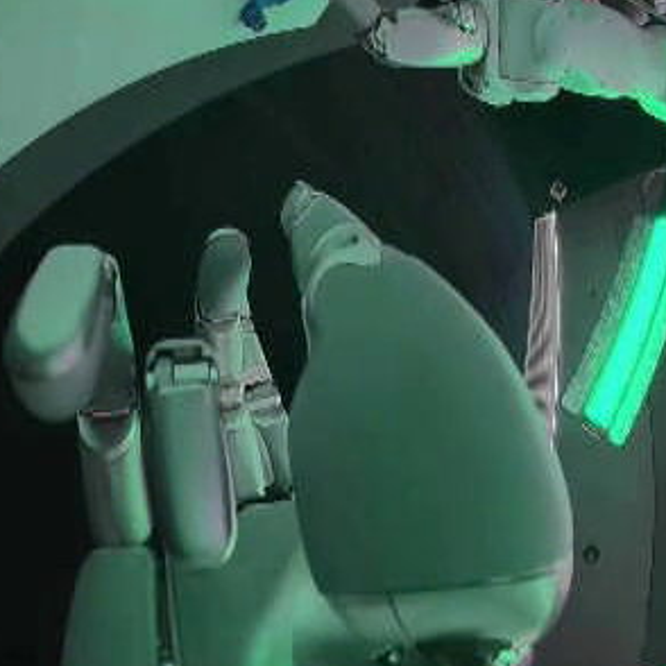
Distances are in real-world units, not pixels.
How far is it from the point at 198,5 over to the point at 161,66? Roughly is fine. 5 cm
Find the depth of the point at 161,66. Roughly is fine. 19 cm
At what distance from the camera does the point at 150,44 appear? Roughly is fine. 16 cm
Please identify which of the point at 218,5 and the point at 180,12 is nearest the camera. the point at 180,12
Tell me how far into the scene the point at 159,10 sits, measured from the camera. Roughly is fine. 14 cm
